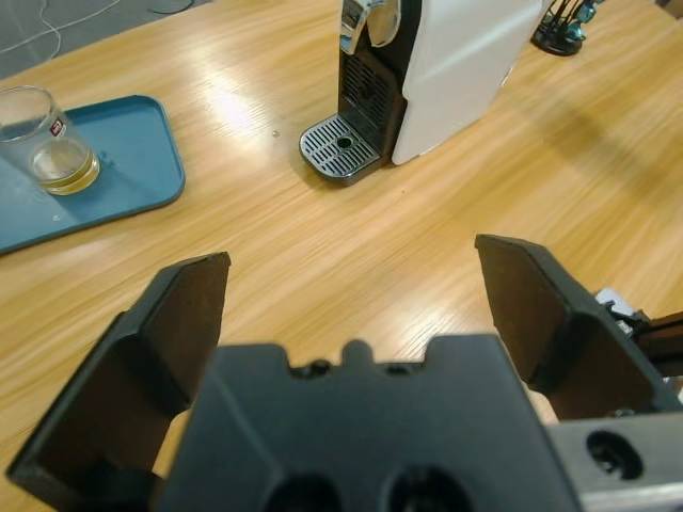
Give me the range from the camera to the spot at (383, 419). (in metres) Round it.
0.05 m
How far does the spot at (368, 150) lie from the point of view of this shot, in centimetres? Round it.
38 cm
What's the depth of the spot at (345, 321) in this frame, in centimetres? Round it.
33 cm
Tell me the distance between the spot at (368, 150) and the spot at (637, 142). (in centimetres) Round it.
44 cm
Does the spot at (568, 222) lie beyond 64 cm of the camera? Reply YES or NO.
NO
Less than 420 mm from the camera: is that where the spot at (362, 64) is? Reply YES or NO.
YES
